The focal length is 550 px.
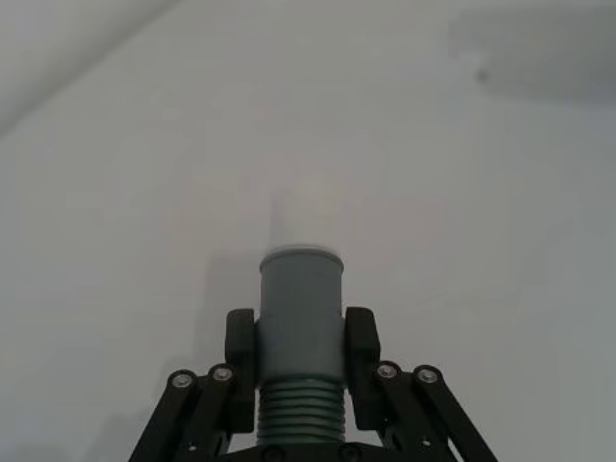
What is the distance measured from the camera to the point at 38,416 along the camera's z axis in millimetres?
220

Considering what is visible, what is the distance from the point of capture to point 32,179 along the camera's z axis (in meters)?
0.29

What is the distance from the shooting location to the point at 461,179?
24.1cm

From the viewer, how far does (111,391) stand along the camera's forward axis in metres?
0.22

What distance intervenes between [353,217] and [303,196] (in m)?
0.03

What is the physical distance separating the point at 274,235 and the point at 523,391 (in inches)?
4.68

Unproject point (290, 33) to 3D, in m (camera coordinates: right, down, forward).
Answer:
(-0.010, -0.110, 0.313)

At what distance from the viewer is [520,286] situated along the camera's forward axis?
21.0 centimetres

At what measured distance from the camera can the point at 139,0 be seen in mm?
333

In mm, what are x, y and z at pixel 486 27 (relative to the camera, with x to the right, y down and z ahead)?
(90, -103, 287)

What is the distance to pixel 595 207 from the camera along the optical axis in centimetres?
22.2

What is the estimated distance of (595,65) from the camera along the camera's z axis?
0.26 m

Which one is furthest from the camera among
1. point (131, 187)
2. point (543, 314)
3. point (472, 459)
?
point (131, 187)

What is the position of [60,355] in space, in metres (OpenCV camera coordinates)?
(-0.110, 0.055, 0.234)

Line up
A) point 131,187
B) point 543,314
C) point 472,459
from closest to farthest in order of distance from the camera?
point 472,459 < point 543,314 < point 131,187

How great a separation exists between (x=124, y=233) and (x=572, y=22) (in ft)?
0.79

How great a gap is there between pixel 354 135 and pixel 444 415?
0.547ft

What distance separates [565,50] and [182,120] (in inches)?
7.62

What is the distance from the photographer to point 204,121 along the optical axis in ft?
0.96

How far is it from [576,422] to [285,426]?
106 millimetres

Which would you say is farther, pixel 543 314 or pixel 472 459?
pixel 543 314

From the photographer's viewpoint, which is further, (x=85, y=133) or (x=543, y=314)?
(x=85, y=133)

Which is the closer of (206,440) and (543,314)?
(206,440)
